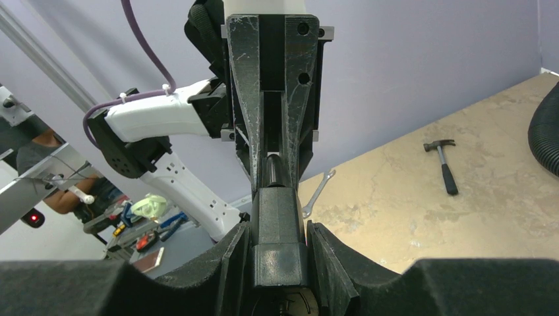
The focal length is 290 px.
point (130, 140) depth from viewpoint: 17.4 inches.
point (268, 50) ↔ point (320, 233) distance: 4.9 inches.
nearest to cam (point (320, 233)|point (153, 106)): Point (320, 233).
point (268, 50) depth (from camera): 7.3 inches.
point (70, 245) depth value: 99.3 inches.
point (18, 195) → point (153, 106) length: 43.5 inches.
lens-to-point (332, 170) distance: 31.7 inches.
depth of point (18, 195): 42.2 inches.
